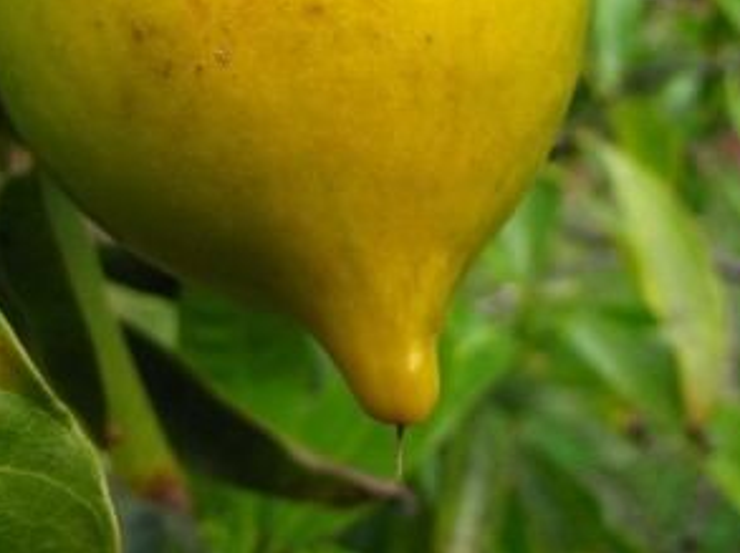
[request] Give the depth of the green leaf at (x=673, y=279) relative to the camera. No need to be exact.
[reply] 59 centimetres or so.
